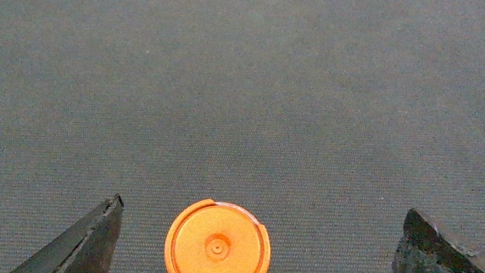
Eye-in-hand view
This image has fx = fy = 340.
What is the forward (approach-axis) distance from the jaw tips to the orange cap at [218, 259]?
Approx. 0.020 meters
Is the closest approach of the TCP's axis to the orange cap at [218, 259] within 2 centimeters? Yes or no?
No
